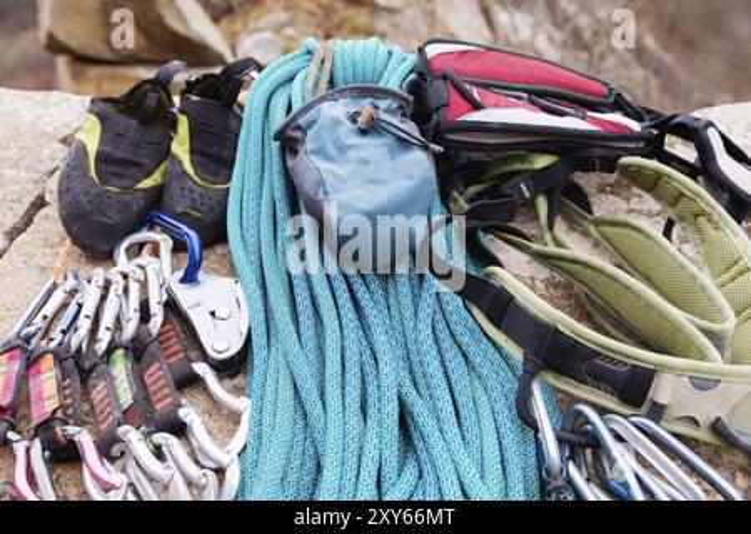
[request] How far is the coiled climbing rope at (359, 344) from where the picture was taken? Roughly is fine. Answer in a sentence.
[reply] Its depth is about 41 in.
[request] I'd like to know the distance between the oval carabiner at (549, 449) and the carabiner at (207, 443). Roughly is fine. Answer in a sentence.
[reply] I get 10 in.
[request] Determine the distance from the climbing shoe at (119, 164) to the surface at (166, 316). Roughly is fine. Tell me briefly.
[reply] Straight line: 7 in.
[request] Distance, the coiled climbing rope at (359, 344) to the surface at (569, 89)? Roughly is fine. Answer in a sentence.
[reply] The distance is about 17 in.
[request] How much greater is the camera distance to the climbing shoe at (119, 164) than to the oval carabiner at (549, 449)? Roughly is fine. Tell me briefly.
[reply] Close to 8 in.
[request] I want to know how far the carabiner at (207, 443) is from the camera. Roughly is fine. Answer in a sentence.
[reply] Its depth is about 38 in.
